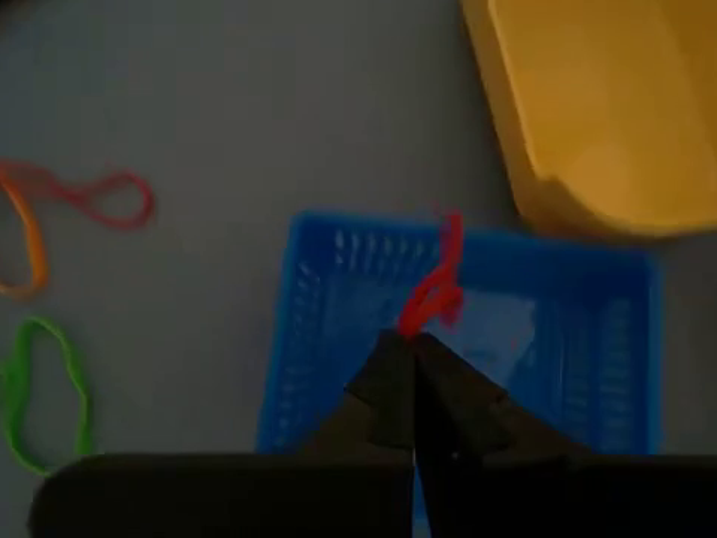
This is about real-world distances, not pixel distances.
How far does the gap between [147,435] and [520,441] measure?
0.729ft

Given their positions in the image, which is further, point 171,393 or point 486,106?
point 486,106

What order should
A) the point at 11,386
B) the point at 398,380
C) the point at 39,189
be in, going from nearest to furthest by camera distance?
the point at 398,380
the point at 11,386
the point at 39,189

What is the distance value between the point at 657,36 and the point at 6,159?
37.7 centimetres

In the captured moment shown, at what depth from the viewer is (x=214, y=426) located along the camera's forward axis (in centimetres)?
23.7

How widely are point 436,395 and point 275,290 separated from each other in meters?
0.186

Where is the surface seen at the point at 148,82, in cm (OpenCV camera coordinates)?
(-11.8, -10.5, 27.5)

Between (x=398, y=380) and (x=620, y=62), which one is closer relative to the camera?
(x=398, y=380)

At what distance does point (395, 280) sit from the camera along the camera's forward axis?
0.821 ft

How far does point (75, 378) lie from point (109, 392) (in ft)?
0.057

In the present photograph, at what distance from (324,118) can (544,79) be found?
5.10 inches

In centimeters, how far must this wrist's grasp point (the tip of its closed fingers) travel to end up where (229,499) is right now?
7.7

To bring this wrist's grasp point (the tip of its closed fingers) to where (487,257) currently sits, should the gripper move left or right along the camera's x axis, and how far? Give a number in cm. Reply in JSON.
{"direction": "right", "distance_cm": 4.5}

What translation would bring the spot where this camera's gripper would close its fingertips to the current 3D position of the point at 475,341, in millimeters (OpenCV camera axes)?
(47, 17, 137)

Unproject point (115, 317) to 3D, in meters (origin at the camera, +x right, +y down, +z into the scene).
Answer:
(-0.124, 0.025, 0.248)

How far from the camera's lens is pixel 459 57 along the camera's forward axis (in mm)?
283

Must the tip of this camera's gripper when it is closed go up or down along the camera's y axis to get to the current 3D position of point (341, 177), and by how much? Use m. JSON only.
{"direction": "up", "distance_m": 0.070}

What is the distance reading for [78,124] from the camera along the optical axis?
269mm

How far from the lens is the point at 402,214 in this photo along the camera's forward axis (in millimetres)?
263

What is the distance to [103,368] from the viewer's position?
242 millimetres

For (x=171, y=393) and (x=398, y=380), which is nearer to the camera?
(x=398, y=380)

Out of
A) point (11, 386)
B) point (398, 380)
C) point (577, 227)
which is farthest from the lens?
point (11, 386)

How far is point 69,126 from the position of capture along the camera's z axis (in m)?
0.268

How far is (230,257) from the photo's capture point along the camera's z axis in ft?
0.841

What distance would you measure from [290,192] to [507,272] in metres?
0.122

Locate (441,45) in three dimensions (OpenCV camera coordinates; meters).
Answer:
(0.049, -0.132, 0.285)

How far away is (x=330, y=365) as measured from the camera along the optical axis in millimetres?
242
